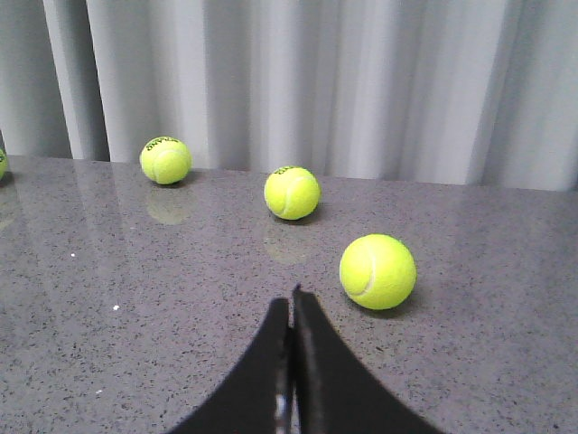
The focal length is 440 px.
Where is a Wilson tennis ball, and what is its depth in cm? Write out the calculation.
Position in the image: (165, 157)
Opposite edges: (154, 180), (177, 139)
Size in pixels = sqrt((177 - 154)**2 + (180 - 139)**2) = 47 px
Real size ~ 6.6 cm
Distance = focal length * real size / size in pixels = 440 * 6.6 / 47 = 61.8 cm
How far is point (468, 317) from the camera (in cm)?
39.9
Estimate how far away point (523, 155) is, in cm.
67.9
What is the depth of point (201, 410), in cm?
6.8
